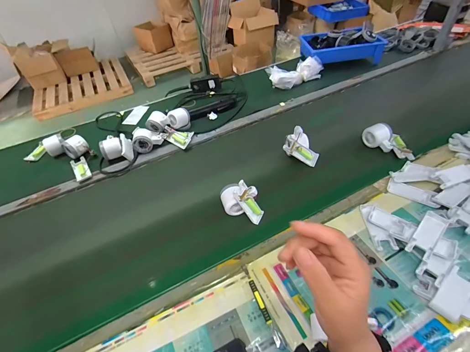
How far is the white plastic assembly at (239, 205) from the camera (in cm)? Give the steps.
Opposite edges: (225, 186), (258, 224)
True span across the line of sight ≈ 11.5 cm
Span in the image = √((258 - 225)² + (224 - 186)²) = 50 px
Focal length ≈ 260 px
Depth = focal length × true span / span in the image = 260 × 11.5 / 50 = 59.8 cm
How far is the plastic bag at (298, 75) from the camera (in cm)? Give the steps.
Opposite edges: (270, 80), (323, 66)
True span across the line of sight ≈ 21.7 cm
Span in the image = √((323 - 270)² + (80 - 66)²) = 55 px
Depth = focal length × true span / span in the image = 260 × 21.7 / 55 = 102.6 cm
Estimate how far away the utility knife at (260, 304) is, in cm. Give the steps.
Opposite edges: (250, 280), (270, 324)
True span across the line of sight ≈ 8.5 cm
Span in the image = √((270 - 250)² + (324 - 280)²) = 48 px
Depth = focal length × true span / span in the image = 260 × 8.5 / 48 = 46.0 cm
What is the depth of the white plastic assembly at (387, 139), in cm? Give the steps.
Opposite edges: (361, 138), (414, 157)
True span across the line of sight ≈ 15.3 cm
Span in the image = √((414 - 361)² + (157 - 138)²) = 56 px
Depth = focal length × true span / span in the image = 260 × 15.3 / 56 = 71.0 cm
